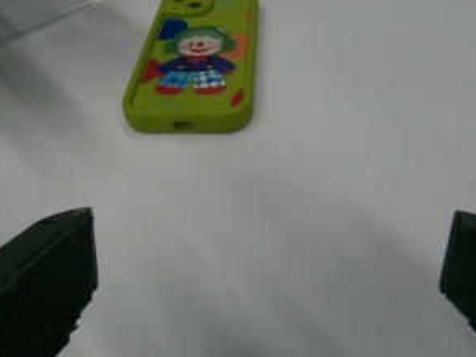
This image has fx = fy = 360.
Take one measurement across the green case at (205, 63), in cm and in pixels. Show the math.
True size ≈ 7.3 cm
Edge pixels: (138, 62), (252, 65)
Size in the image = √((252 − 138)² + (65 − 62)²) = 114 px
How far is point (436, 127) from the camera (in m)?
0.191
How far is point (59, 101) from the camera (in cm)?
22.9
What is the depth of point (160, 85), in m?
0.211
